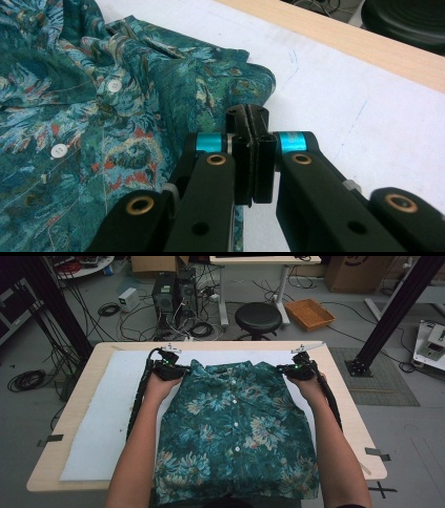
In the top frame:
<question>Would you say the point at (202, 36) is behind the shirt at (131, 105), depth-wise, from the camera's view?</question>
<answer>yes</answer>
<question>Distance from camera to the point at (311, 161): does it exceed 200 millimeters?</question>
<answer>no</answer>
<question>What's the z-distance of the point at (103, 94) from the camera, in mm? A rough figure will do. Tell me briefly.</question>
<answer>Maybe 215 millimeters.</answer>
